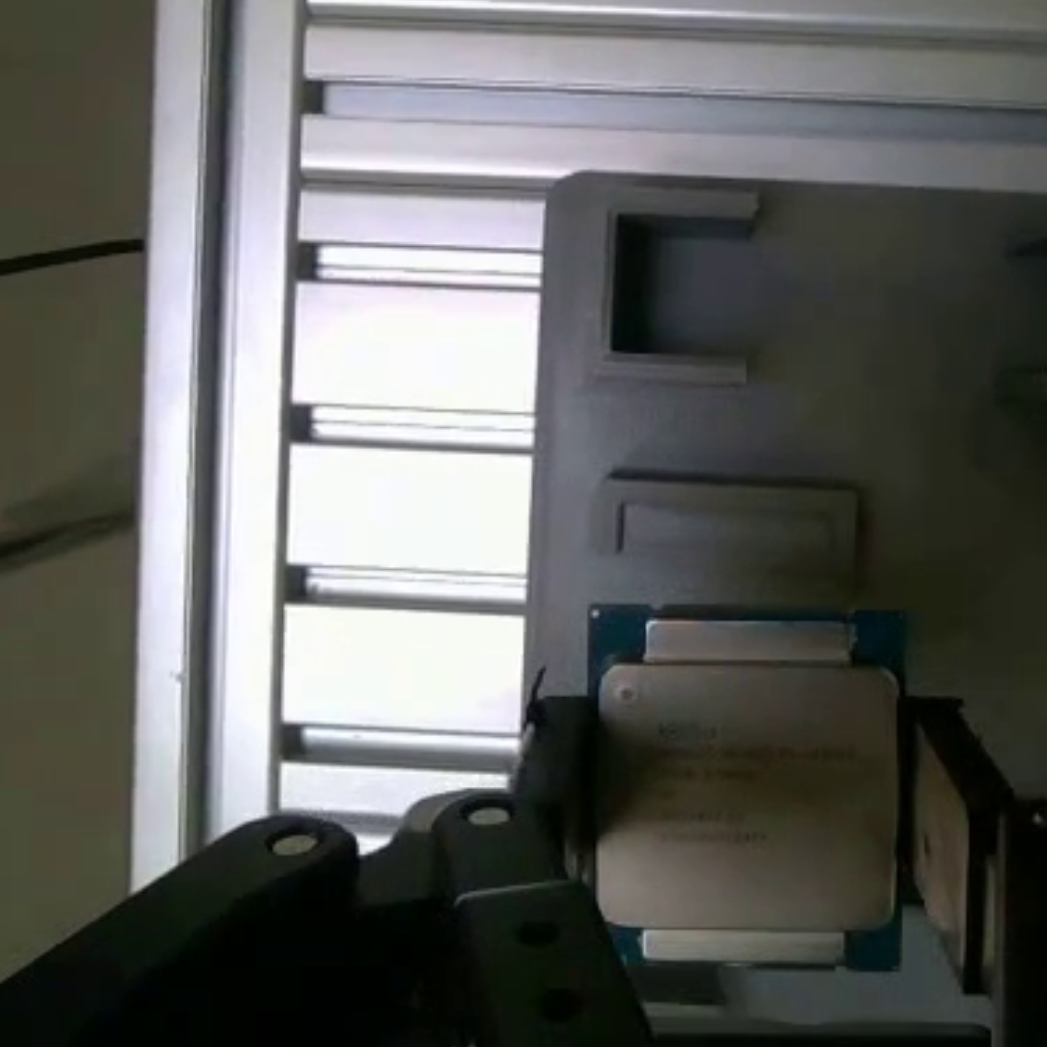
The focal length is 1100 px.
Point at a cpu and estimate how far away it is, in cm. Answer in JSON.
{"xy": [747, 789], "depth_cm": 15.3}
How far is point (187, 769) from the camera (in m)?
0.27
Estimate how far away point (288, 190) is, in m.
0.27
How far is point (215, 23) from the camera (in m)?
0.27
